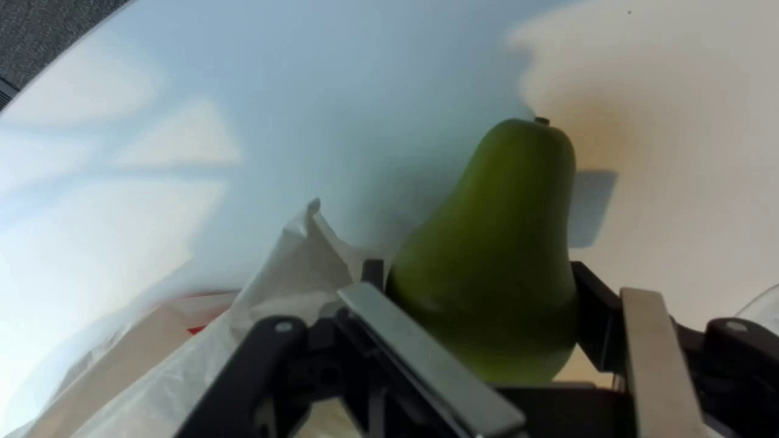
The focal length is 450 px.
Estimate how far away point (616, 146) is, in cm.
17.6
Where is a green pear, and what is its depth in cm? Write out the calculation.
Location: (487, 261)
Edge pixels: (445, 198), (576, 296)
Size in the image = sqrt((576 - 445)^2 + (296 - 198)^2) = 164 px
Physical size ≈ 5.0 cm
Depth = focal length * physical size / size in the image = 450 * 5.0 / 164 = 13.7 cm
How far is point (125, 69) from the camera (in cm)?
15.6
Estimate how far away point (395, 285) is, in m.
0.137
